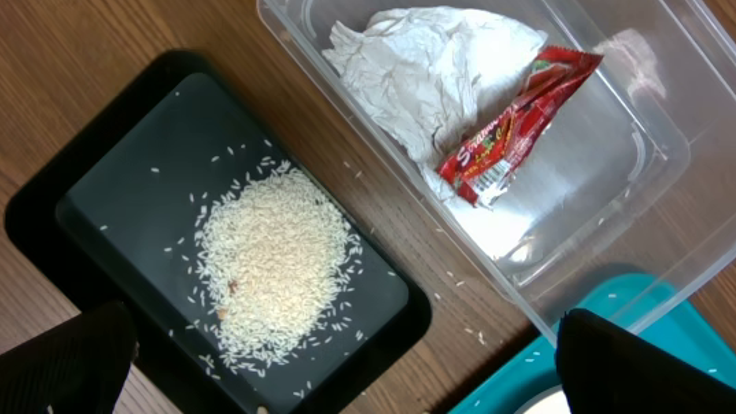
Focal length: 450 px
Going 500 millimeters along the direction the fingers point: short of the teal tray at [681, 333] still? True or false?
False
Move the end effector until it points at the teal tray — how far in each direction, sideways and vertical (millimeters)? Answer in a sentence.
The alignment correction needed for the teal tray in the gripper's frame is 274 millimeters right and 208 millimeters down.
